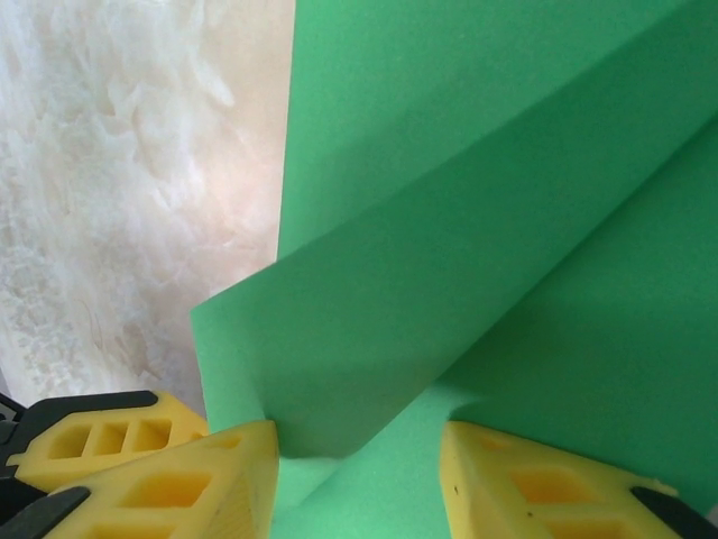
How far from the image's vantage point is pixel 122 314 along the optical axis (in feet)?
0.66

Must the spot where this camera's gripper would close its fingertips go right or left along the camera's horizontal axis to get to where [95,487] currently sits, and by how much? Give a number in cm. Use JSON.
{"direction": "left", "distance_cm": 3.9}

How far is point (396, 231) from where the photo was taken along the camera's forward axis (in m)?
0.07

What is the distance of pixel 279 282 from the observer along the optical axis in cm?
8.7

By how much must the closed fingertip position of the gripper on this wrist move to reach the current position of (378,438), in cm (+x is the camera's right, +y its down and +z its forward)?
(0.4, 0.1, 0.5)

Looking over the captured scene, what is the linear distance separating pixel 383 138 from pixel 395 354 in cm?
3.9

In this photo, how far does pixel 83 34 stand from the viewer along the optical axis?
149 millimetres

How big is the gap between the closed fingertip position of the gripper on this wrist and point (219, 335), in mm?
39

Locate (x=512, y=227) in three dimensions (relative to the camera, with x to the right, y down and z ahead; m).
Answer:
(0.023, -0.007, 0.067)

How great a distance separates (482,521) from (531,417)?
0.065ft

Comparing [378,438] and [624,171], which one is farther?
[378,438]

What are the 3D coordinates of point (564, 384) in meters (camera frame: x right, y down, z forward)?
(0.033, 0.018, 0.071)

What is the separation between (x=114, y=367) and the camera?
23.1 centimetres

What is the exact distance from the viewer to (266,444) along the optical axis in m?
0.08

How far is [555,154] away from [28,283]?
0.36 m

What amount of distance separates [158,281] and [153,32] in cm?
8.4

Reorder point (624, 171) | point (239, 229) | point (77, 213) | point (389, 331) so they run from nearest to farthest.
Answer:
point (624, 171) → point (389, 331) → point (239, 229) → point (77, 213)

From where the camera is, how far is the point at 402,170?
0.08m

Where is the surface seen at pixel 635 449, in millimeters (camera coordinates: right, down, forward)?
(43, 27, 67)

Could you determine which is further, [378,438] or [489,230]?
[378,438]

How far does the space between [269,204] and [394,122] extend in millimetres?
44

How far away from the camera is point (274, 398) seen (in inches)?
3.78

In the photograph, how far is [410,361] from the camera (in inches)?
3.23

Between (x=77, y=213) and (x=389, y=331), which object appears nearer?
(x=389, y=331)

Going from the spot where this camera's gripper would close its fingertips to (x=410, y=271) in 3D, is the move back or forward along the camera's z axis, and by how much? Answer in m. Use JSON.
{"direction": "back", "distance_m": 0.017}

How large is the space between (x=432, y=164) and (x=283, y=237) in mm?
47

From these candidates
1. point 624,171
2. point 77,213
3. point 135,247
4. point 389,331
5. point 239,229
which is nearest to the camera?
point 624,171
